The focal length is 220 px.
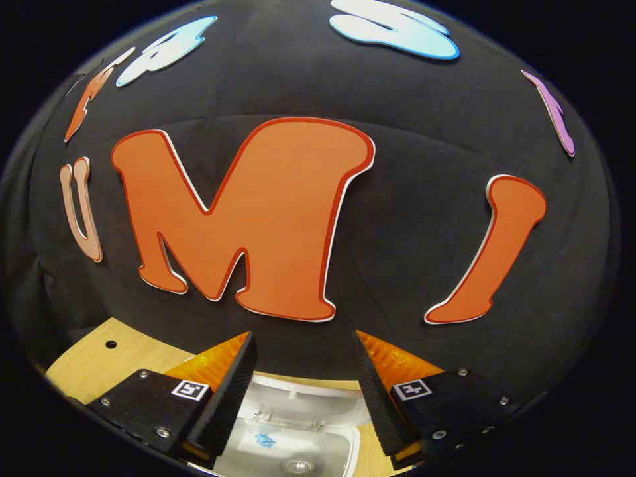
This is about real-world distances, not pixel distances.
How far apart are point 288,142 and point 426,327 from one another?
1.164 feet

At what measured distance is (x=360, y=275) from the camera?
248 mm

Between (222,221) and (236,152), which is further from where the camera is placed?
(222,221)

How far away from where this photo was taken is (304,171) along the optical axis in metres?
0.193

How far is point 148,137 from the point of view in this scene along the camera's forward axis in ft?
0.560

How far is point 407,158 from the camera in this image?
0.182 metres

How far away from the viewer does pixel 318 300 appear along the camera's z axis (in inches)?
10.48

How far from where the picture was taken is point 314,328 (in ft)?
0.992

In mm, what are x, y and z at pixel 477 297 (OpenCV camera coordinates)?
(256, 101, 254)

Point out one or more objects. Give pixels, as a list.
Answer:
- pop can (296, 465)

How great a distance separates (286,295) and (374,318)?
0.444 feet

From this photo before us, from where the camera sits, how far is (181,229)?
0.229m

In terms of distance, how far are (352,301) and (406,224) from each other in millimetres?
133

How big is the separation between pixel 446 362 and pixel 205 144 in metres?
0.638

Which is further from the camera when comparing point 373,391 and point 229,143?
point 229,143

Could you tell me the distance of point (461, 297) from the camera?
255 millimetres

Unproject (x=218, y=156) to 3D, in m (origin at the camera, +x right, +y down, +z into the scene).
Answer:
(-0.101, -0.097, 0.189)

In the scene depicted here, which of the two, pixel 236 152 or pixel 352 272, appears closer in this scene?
pixel 236 152
